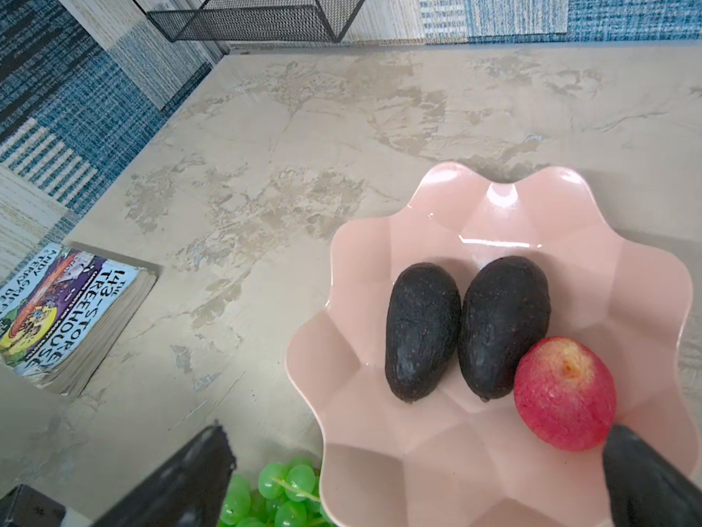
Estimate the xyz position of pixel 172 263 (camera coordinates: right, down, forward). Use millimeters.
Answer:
(-201, -2, 489)

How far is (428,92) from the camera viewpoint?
0.459 m

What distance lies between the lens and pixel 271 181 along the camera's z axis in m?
0.492

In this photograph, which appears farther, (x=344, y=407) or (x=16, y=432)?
(x=16, y=432)

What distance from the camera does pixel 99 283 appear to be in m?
0.483

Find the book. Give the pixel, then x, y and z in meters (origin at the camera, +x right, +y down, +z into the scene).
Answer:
(53, 311), at (-0.315, 0.046, 0.483)

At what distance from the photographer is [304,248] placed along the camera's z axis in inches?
16.37

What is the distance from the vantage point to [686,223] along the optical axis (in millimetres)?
263

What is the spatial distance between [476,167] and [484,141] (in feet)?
0.115

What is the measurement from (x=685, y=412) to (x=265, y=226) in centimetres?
40.1

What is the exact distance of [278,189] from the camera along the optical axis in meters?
0.480

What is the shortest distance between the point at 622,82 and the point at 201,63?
0.735 m

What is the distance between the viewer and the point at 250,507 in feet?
0.877

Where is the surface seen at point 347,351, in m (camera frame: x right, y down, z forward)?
(0.000, 0.060, 0.297)

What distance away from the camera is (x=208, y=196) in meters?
0.528

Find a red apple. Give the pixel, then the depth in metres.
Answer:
(565, 394), 0.193 metres

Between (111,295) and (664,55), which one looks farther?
(111,295)

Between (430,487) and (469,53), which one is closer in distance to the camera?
(430,487)

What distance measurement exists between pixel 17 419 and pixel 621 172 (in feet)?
2.064

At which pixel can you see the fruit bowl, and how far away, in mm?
(645, 276), 213 mm
